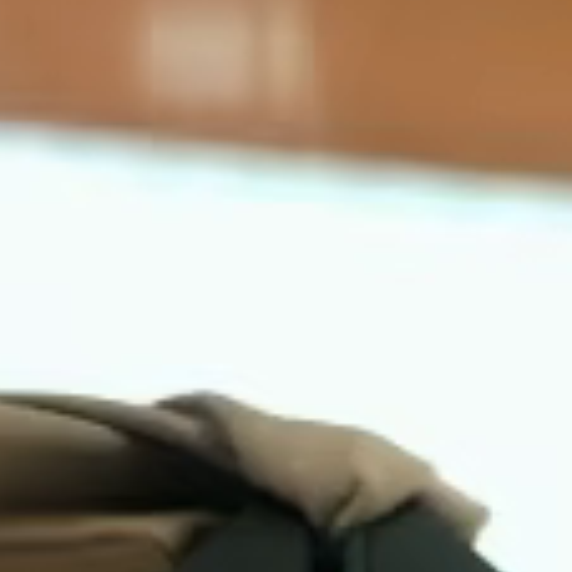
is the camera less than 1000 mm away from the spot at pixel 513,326 Yes
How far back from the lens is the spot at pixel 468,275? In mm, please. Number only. 825
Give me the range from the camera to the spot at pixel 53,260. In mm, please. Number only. 869
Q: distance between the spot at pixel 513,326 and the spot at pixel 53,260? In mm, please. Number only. 341
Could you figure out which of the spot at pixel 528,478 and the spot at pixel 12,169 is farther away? spot at pixel 12,169
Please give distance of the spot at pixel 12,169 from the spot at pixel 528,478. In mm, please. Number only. 474
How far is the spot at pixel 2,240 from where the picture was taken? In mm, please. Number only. 886
